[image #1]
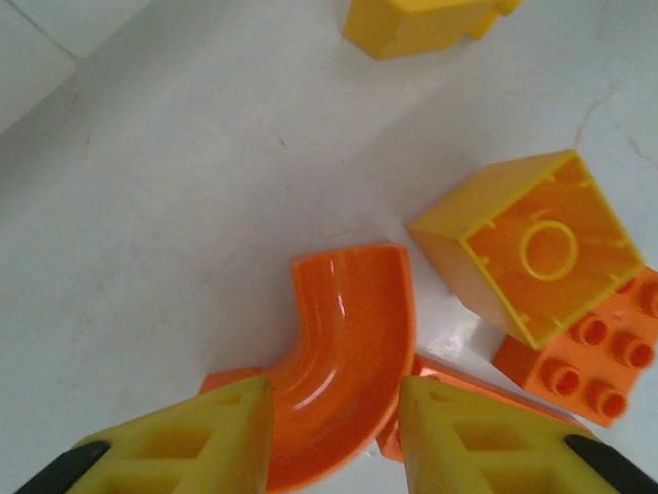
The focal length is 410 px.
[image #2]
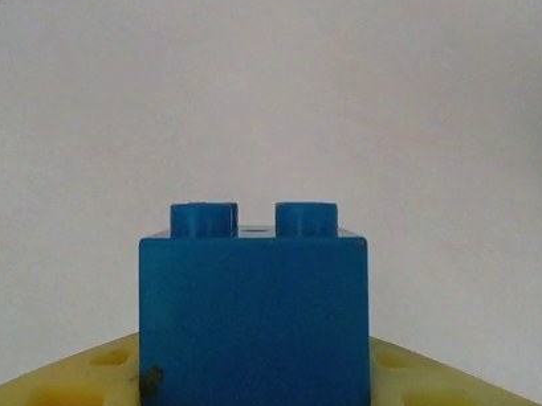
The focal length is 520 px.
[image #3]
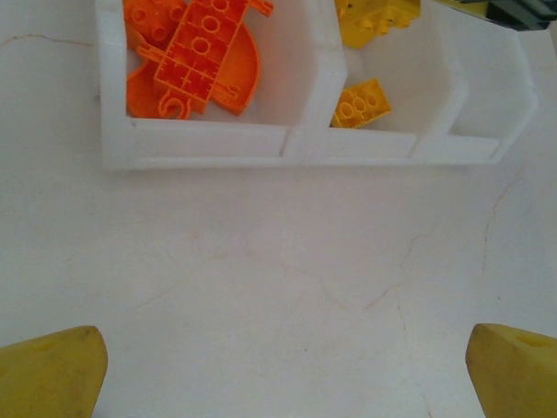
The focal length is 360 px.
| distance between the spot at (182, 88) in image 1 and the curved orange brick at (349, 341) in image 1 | 8.7 centimetres. |
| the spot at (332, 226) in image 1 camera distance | 12.3 centimetres. |
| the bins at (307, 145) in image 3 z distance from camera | 23.2 centimetres. |
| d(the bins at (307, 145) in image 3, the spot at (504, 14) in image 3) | 12.9 centimetres. |
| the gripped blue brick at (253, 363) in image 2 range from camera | 7.3 centimetres. |
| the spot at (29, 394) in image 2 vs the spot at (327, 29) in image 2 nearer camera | The spot at (29, 394) in image 2. |
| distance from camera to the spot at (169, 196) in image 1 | 11.8 centimetres. |
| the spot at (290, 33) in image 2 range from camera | 21.7 centimetres. |
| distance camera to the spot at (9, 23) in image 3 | 20.0 centimetres. |
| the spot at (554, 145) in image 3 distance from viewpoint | 50.3 centimetres. |
